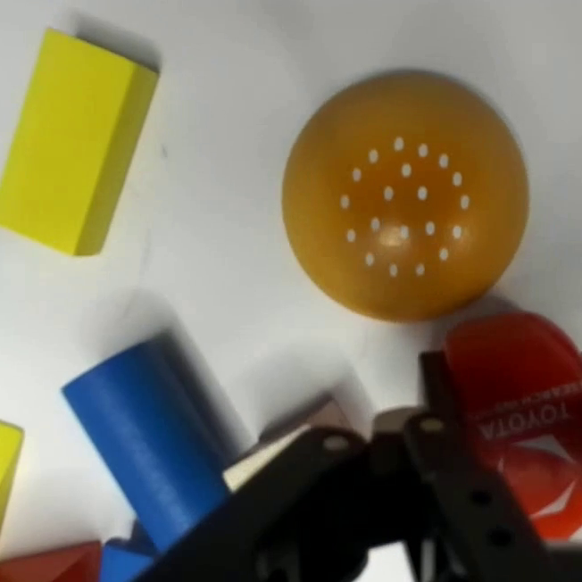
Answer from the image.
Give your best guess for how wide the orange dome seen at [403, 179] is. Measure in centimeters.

6.7 centimeters

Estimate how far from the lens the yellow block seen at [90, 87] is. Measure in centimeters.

17.8 centimeters

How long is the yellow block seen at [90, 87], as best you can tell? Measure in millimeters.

56 millimeters

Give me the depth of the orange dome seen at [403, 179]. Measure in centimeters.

16.9 centimeters

